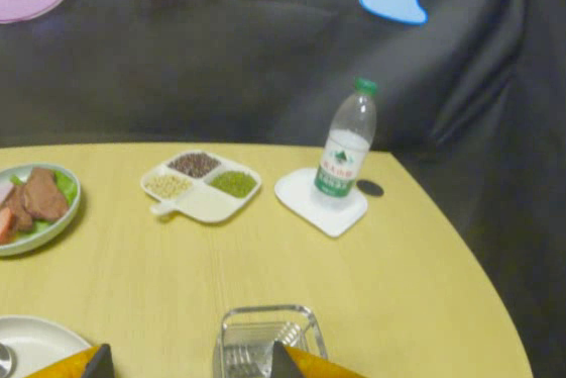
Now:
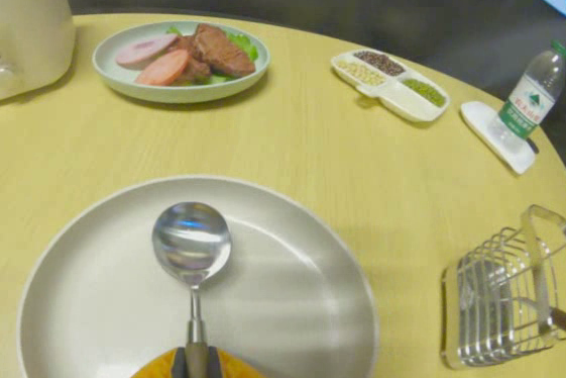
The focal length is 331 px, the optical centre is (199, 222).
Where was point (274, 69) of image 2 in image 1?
[91, 200]
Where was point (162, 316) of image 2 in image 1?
out of view
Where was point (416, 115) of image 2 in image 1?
[211, 218]
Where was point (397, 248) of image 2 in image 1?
[172, 348]
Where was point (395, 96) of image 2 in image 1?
[194, 203]
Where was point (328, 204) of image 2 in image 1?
[112, 322]
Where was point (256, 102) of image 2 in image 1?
[70, 240]
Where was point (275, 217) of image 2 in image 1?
[62, 342]
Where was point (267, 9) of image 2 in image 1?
[102, 128]
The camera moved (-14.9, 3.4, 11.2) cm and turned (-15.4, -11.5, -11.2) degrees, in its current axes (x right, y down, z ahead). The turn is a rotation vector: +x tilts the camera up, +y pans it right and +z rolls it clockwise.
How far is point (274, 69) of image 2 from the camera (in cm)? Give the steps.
In image 1: (91, 200)
Lens distortion: too large to triangulate
Depth by eye ≈ 39.6 cm
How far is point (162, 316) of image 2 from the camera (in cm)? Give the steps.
In image 1: out of view, so can't triangulate
Depth by eye ≈ 20.4 cm
